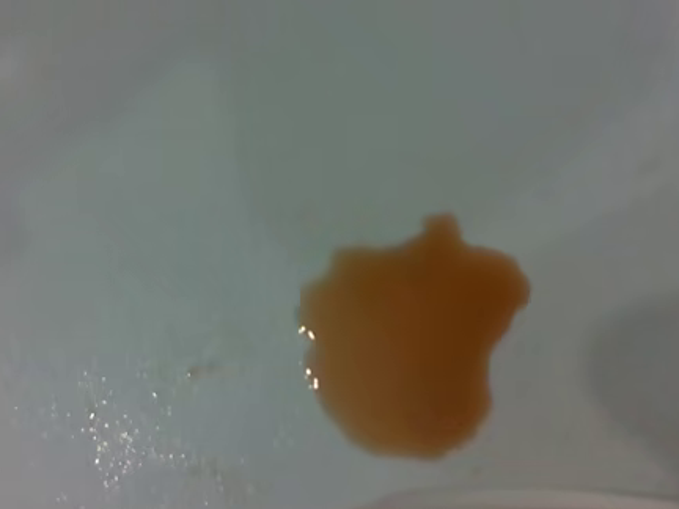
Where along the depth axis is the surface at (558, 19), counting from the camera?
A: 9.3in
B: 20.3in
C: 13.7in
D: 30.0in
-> A: 9.3in
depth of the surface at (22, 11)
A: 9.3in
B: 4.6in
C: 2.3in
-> A: 9.3in
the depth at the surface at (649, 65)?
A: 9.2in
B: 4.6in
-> A: 9.2in
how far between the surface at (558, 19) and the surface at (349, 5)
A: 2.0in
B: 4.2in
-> A: 2.0in
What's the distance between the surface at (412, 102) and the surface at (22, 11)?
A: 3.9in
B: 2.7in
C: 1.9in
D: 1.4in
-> A: 3.9in
